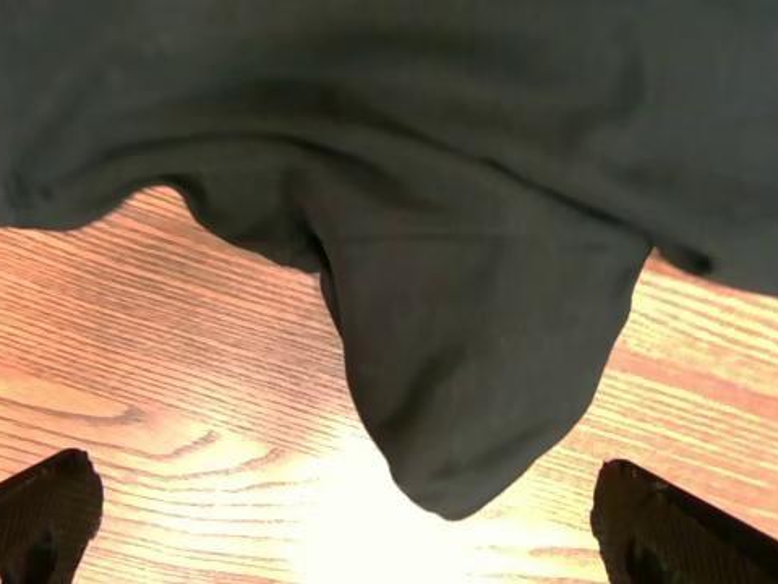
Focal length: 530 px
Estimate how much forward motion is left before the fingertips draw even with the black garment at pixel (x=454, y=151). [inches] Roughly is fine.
approx. 6 inches
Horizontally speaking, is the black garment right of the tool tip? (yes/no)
yes
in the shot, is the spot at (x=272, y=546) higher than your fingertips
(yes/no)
no
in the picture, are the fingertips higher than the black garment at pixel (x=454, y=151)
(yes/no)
no
